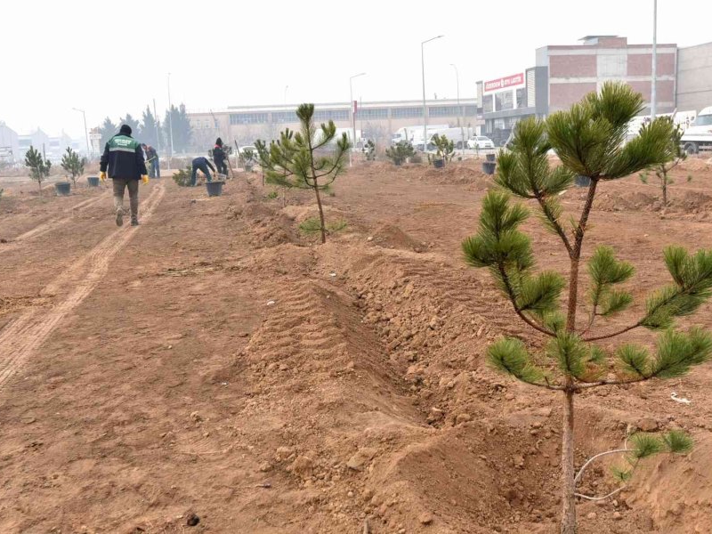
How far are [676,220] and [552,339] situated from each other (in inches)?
445

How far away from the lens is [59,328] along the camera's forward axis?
670 cm

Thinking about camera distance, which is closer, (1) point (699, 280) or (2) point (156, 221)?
(1) point (699, 280)

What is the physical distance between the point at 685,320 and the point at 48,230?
12.5m

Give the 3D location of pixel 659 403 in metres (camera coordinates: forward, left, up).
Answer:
(4.62, -2.06, -0.93)

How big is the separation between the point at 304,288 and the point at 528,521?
4272 mm

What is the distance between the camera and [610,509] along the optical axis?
11.7ft

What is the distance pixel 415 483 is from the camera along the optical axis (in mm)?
3443

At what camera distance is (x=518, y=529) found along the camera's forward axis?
3.37m

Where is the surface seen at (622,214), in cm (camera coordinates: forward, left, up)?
(1414, -553, 110)

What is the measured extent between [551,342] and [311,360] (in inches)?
116

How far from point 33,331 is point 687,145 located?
28.9 metres

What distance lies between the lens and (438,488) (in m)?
3.49

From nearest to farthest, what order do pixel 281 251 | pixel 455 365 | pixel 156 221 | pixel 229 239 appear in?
pixel 455 365 < pixel 281 251 < pixel 229 239 < pixel 156 221

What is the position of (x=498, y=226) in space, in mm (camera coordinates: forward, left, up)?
(2851, -595, 169)

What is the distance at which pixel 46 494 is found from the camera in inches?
147

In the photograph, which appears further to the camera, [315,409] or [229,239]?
[229,239]

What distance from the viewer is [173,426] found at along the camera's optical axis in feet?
14.9

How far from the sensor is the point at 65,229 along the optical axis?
14.4m

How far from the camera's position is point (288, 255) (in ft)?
31.7

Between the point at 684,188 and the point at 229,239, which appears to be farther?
the point at 684,188

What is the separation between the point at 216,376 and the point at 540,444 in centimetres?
254

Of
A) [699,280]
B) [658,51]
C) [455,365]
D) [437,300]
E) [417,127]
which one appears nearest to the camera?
[699,280]
